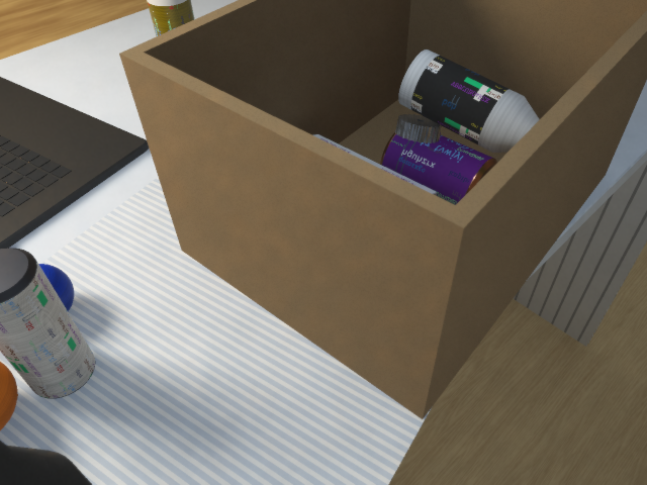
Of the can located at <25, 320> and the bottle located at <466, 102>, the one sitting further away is the bottle.
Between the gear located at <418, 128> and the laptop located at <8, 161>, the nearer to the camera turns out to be the gear.
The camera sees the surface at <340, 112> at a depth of 67.3 centimeters.
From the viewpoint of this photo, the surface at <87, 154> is 68.8 centimeters away.
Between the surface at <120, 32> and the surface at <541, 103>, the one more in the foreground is the surface at <541, 103>.
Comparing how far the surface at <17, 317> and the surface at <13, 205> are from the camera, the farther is the surface at <13, 205>.
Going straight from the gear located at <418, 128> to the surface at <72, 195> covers 39.3 centimeters.
